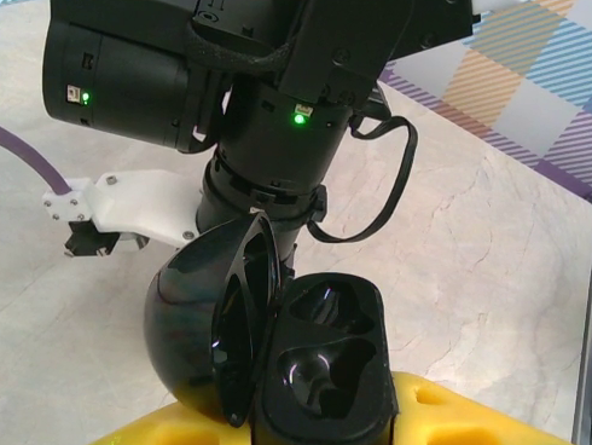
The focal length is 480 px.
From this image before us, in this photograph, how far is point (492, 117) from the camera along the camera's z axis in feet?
2.285

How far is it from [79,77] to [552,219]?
0.547m

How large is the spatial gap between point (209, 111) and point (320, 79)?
0.055 m

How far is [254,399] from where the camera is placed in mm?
68

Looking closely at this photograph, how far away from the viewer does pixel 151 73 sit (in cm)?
18.7

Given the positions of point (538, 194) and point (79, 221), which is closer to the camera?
point (79, 221)

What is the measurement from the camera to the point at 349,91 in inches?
6.83

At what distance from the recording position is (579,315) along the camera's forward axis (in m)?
0.455

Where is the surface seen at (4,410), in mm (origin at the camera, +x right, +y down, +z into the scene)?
(-164, 106, 273)

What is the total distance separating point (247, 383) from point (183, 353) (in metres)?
0.013

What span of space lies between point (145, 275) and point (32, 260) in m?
0.077

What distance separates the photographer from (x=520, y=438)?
0.062 m

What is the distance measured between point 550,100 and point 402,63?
22.1 cm

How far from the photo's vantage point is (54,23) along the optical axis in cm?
17.8

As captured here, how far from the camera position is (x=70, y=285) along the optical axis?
33.5 cm

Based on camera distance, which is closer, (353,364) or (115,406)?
(353,364)

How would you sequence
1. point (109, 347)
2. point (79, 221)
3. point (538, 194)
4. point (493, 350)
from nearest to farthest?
point (79, 221) < point (109, 347) < point (493, 350) < point (538, 194)

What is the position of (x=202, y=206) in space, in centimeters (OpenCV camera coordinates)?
(-4.9, -0.9, 25.1)

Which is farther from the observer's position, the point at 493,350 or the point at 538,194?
the point at 538,194

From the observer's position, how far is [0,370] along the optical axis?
287 millimetres

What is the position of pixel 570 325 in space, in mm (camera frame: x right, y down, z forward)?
(265, 100, 441)

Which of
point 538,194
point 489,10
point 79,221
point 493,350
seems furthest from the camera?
point 538,194

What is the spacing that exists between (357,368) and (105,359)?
0.272m
